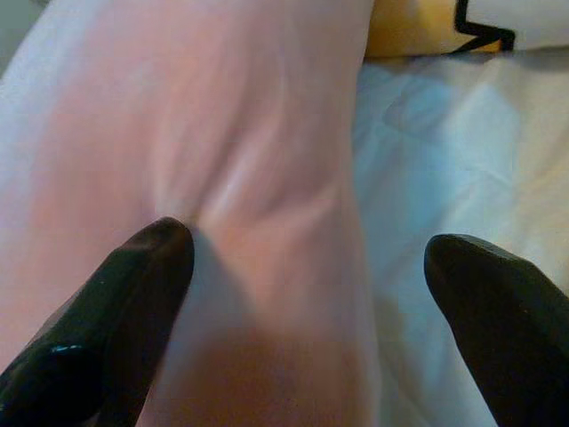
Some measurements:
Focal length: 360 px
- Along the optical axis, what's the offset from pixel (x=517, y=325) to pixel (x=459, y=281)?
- Pixel (x=459, y=281) is farther by 2.1 centimeters.
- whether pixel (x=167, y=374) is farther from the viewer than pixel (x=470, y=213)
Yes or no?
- no
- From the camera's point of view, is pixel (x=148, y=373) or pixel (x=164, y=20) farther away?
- Looks like pixel (x=164, y=20).
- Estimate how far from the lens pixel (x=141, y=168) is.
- Around 10.8 centimeters.
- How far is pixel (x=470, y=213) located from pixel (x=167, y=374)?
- That's roughly 13.8 centimeters.
